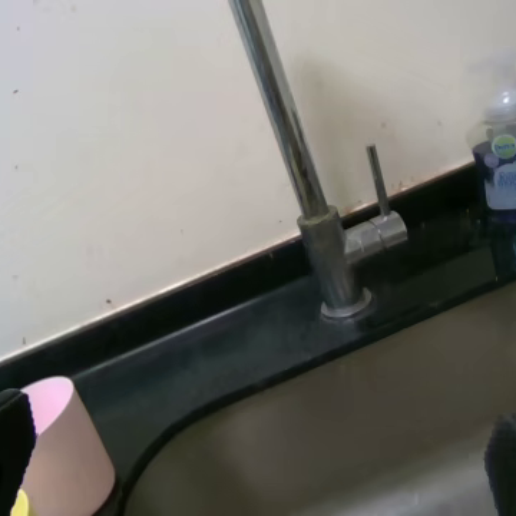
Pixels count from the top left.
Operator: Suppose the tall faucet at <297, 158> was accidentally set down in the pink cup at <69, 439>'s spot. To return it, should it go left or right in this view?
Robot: right
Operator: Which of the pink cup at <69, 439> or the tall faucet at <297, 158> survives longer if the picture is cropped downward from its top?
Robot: the pink cup
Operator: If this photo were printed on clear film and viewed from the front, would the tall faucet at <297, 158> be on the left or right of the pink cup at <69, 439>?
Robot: right
